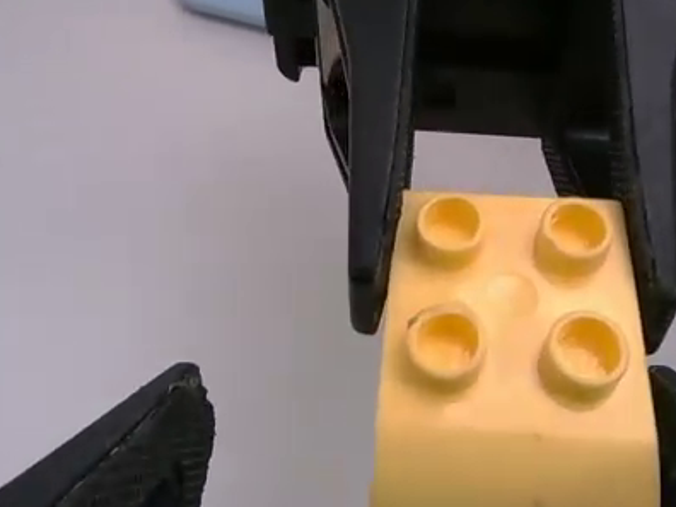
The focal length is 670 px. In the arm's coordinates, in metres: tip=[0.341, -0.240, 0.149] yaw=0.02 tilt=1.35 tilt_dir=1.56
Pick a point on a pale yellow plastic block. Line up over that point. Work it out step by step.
Pale yellow plastic block: pixel (512, 412)
Spot straight below the gripper: (419, 402)
Error right in the image ≈ 0.009 m
Error up in the image ≈ -0.013 m
Image right, in the arm's axes = (cos(yaw), sin(yaw)) = (cos(0.02), sin(0.02)) = (1.000, 0.020)
Image up, in the arm's axes = (-sin(yaw), cos(yaw)) = (-0.020, 1.000)
Move = error right * image right + error up * image up = 0.009 * (1.000, 0.020) + (-0.013) * (-0.020, 1.000) = (0.009, -0.013) m
Goal = tip + move = (0.341, -0.240) + (0.009, -0.013) = (0.350, -0.253) m
Length of the move = sqrt(0.009^2 + (-0.013)^2) = 0.016 m
Already lined up (within 0.02 m)? 0.016 < 0.02, so yes
